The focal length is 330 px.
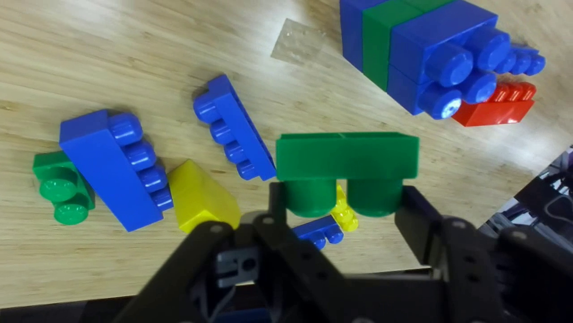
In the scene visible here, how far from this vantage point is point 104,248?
390 mm

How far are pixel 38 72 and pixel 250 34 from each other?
164mm

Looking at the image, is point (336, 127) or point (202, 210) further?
point (336, 127)

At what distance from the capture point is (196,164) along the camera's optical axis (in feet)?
1.169

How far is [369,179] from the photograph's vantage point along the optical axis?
0.466ft

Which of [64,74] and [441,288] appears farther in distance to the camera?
[64,74]

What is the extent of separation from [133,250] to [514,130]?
0.649m

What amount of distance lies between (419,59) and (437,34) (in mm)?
21

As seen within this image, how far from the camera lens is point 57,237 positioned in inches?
13.85

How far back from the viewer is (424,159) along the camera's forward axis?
1.744 feet

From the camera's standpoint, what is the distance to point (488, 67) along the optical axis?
233mm

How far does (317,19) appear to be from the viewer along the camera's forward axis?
303 millimetres

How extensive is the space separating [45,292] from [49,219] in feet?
0.430

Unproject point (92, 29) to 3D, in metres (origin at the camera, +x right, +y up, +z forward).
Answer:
(-0.140, 0.096, 0.237)

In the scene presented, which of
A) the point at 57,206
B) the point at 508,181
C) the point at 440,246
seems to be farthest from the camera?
the point at 508,181

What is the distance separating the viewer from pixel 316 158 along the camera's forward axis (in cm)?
13.6

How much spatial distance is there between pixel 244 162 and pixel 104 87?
15.1 centimetres

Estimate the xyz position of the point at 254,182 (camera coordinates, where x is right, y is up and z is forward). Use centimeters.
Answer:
(-4.0, -2.5, 41.4)

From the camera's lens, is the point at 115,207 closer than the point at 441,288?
No

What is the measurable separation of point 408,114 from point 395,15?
0.679ft

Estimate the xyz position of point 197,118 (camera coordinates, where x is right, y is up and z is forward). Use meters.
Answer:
(-0.087, 0.044, 0.321)

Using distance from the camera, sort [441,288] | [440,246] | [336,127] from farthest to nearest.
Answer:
[336,127] → [440,246] → [441,288]

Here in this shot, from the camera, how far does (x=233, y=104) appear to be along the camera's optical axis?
0.289 metres
